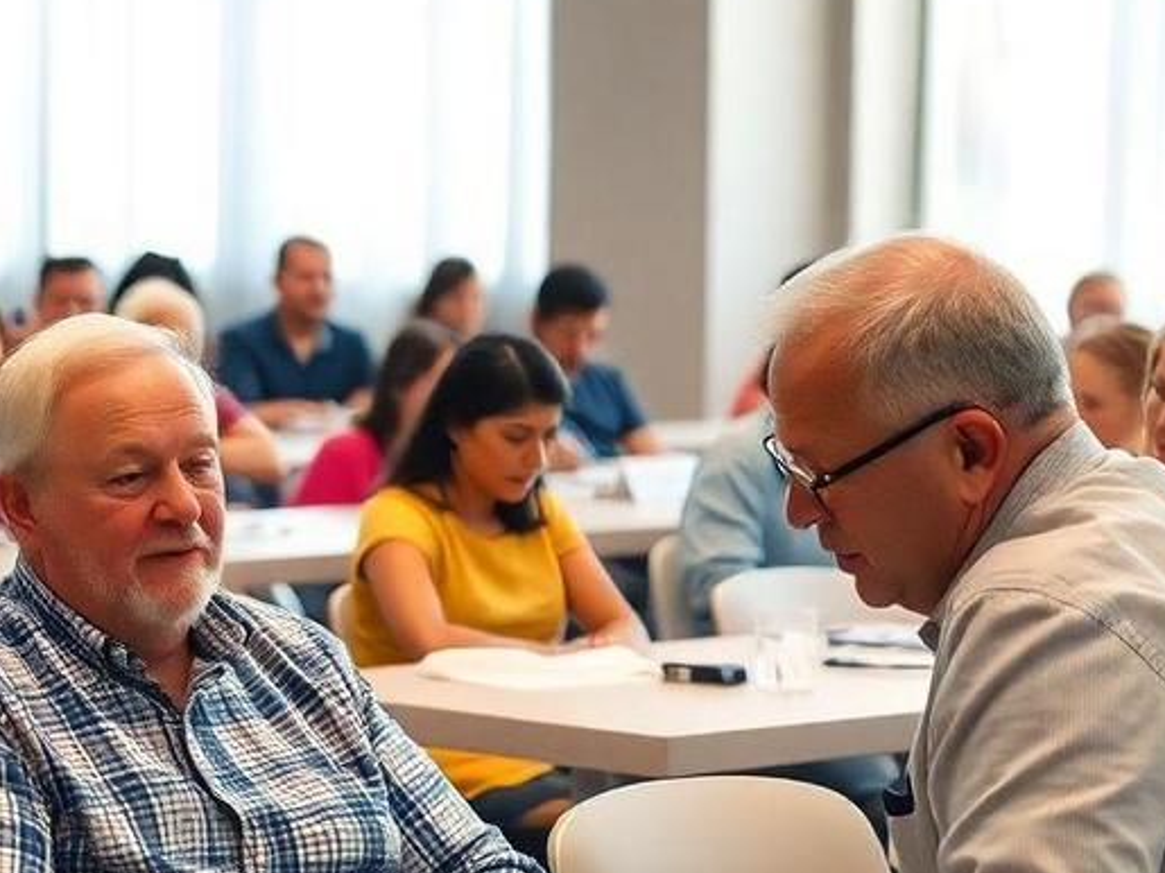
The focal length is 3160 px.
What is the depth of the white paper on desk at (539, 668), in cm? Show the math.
Edges: (419, 669), (659, 666)
True size ≈ 34.8 cm
Size in the image = √((659 - 419)² + (669 - 666)²) = 240 px
Depth = focal length × true size / size in the image = 3160 × 34.8 / 240 = 458.2 cm
